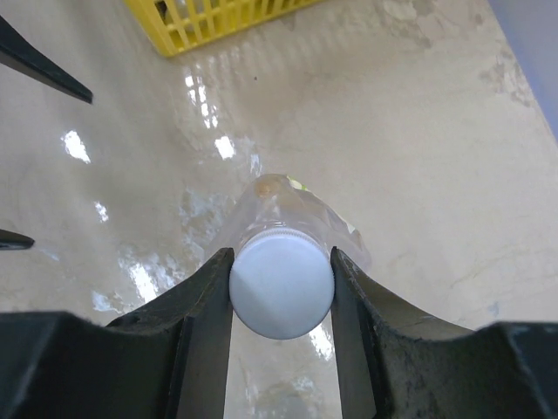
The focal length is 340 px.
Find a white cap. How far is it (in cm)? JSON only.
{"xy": [282, 287], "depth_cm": 12.6}
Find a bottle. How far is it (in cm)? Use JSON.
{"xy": [282, 231], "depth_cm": 13.1}
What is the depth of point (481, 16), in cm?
42.2
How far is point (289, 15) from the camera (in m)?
0.39
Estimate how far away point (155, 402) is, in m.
0.06
